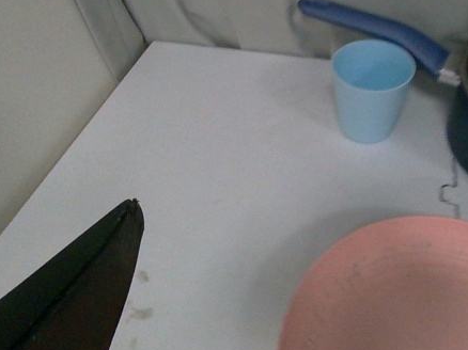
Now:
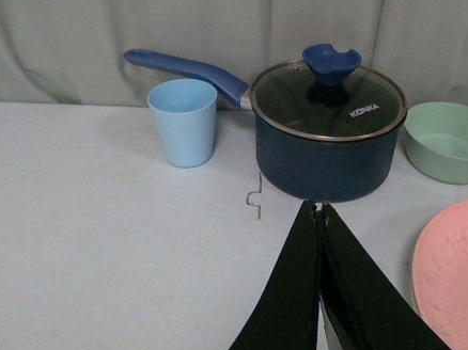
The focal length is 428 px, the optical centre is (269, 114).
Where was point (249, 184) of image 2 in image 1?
[441, 173]
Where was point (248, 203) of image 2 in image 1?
[442, 199]
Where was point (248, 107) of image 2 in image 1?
[450, 82]
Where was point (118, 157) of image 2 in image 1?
[287, 121]
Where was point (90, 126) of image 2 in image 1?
[253, 78]
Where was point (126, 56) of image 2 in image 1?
[301, 6]
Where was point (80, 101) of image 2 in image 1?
[239, 47]
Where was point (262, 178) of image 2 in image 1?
[457, 168]
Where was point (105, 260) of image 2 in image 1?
[288, 250]
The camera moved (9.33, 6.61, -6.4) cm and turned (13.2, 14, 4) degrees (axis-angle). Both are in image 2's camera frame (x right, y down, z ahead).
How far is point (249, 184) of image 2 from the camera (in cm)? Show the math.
Same point in image 1: (441, 173)
Lens distortion: small
Without the rotation = (441, 173) rotated by (-13.2, -14, -4) degrees = (341, 263)
Parallax in x = 341 - 249 = 92 px
Pixels from centre = 341 - 269 = 72 px
Depth = (focal length · move right - pixels from centre · move ahead) / parallax = (428 · 9.33 - 72 · (-6.4)) / 92 = (3993.24 - (-460.8)) / 92 = 4454.04 / 92 = 48.4 cm
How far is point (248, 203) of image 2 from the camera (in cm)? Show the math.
Same point in image 1: (442, 199)
Lens distortion: small
Without the rotation = (442, 199) rotated by (-13.2, -14, -4) degrees = (345, 290)
Parallax in x = 345 - 248 = 97 px
Pixels from centre = 345 - 269 = 76 px
Depth = (focal length · move right - pixels from centre · move ahead) / parallax = (428 · 9.33 - 76 · (-6.4)) / 97 = (3993.24 - (-486.4)) / 97 = 4479.64 / 97 = 46.2 cm
